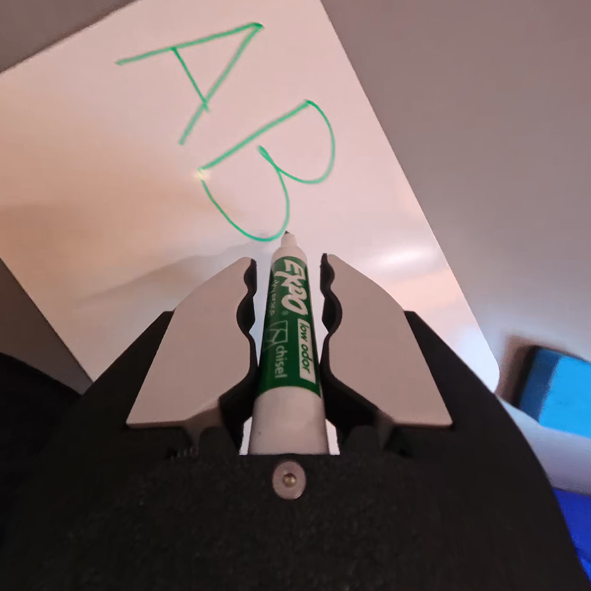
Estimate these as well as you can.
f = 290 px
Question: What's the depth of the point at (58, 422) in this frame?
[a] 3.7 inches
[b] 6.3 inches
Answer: b

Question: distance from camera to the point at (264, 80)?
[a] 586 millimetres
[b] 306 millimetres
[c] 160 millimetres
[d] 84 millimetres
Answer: c

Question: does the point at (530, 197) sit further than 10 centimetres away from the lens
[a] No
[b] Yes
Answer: b

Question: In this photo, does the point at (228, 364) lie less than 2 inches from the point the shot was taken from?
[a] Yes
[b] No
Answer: b

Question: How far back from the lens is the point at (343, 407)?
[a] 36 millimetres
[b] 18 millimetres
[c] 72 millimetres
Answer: c

